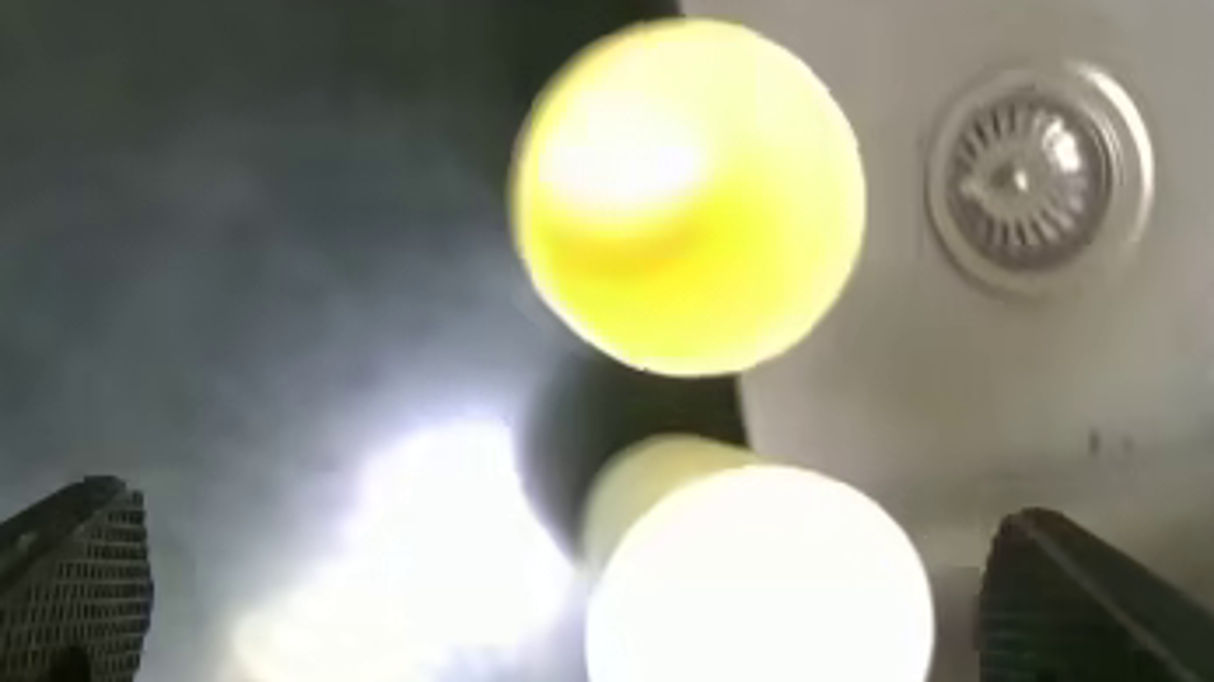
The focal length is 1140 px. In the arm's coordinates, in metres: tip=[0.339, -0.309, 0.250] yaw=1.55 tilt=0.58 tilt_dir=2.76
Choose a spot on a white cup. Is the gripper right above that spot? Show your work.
White cup: at (760, 631)
Where the gripper would land: (377, 400)
Error right in the image ≈ 0.077 m
Error up in the image ≈ -0.040 m
Image right, in the arm's axes = (cos(yaw), sin(yaw)) = (cos(1.55), sin(1.55)) = (0.021, 1.000)
Image up, in the arm's axes = (-sin(yaw), cos(yaw)) = (-1.000, 0.021)
Move = error right × image right + error up × image up = 0.077 × (0.021, 1.000) + (-0.040) × (-1.000, 0.021) = (0.042, 0.076) m
New position = tip + move = (0.339, -0.309) + (0.042, 0.076) = (0.381, -0.233) m
Distance to move = √(0.042² + 0.076²) = 0.087 m
Lined up (within 0.02 m)? 0.087 ≥ 0.02, so no
